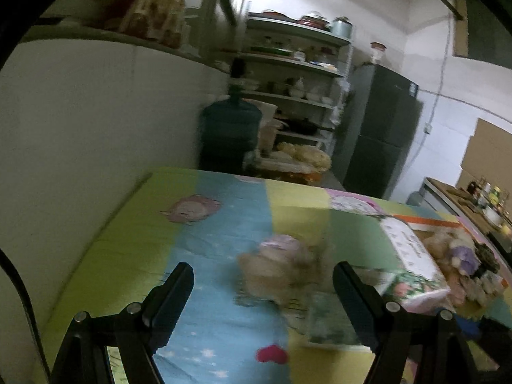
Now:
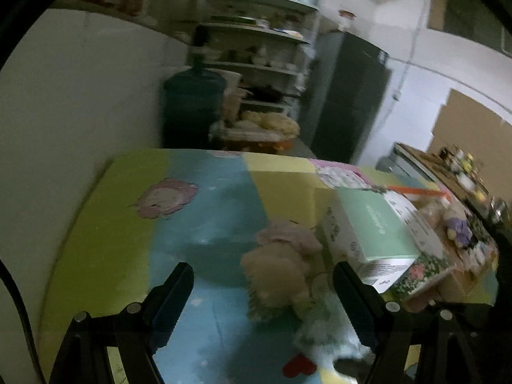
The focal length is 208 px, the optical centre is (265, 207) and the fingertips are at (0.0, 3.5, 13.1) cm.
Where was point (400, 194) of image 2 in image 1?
[401, 221]
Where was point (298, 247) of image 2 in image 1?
[293, 258]
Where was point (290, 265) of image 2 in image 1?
[284, 273]
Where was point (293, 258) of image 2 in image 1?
[287, 267]
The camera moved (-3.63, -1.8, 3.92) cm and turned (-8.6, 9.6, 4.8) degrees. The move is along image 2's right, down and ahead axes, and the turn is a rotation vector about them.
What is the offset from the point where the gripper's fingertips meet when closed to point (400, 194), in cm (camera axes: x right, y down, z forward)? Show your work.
In image 1: (401, 221)
Lens distortion: large, but it has little effect on this depth
Corrected for the turn = (401, 221) rotated by (8.6, -9.6, -4.8) degrees = (356, 181)
Disparity in x = 356 - 400 = -44 px
Pixels from centre = 356 - 265 = 91 px
Depth = (focal length · move right - pixels from centre · move ahead) / disparity = (208 · (-3.63) - 91 · 3.92) / (-44) = (-755.04 - 356.72) / (-44) = -1111.76 / (-44) = 25.3 cm
Right of the camera ≈ 19.5 cm
Down from the camera ≈ -1.9 cm
Offset = (right, down, depth) - fingertips = (19.5, -1.9, 25.3) - (0.0, 3.5, 13.1) = (19.5, -5.4, 12.2) cm
Between the fingers? no
